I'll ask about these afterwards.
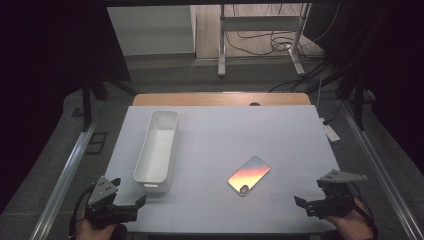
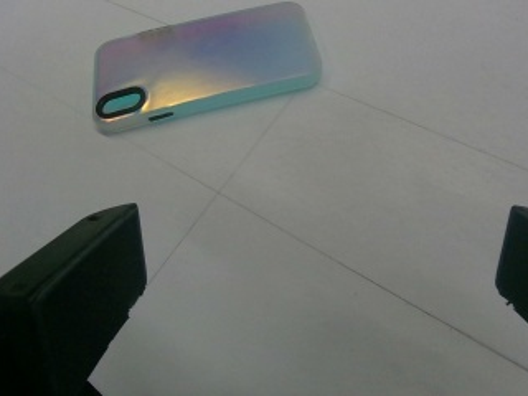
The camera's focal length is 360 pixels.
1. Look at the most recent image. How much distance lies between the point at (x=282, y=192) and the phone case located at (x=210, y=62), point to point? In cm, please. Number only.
10.4
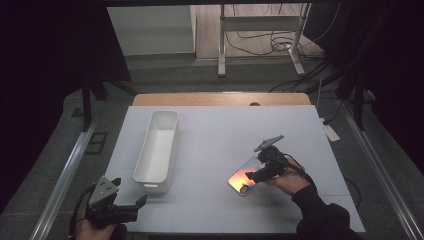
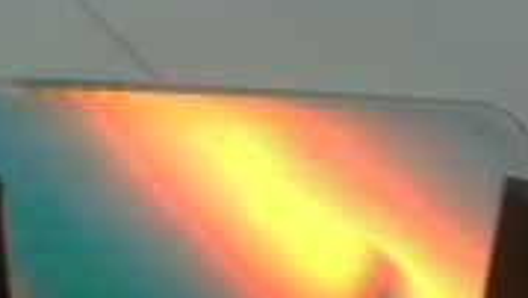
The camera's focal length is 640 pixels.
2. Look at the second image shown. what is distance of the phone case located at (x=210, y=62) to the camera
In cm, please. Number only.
23.5
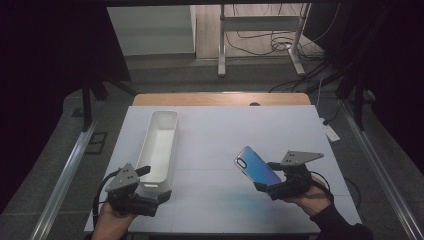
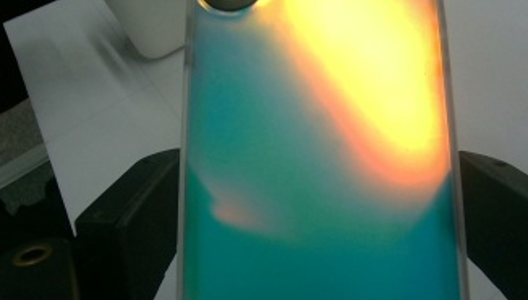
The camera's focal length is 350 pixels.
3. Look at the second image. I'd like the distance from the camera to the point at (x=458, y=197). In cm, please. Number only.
17.9
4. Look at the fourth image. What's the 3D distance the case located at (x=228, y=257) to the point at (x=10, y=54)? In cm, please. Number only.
7.7
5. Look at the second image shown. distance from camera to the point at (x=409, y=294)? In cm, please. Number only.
16.3
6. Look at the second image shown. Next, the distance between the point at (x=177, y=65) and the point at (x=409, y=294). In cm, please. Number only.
19.7
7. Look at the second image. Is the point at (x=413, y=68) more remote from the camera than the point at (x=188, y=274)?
Yes
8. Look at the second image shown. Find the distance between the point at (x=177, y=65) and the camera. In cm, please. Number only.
23.9
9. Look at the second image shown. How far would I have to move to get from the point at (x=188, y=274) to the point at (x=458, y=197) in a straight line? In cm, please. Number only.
14.4
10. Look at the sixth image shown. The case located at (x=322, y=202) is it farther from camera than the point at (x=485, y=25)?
No
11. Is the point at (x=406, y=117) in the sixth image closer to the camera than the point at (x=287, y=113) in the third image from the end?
Yes
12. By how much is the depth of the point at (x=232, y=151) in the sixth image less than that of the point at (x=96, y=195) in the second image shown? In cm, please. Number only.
13.3
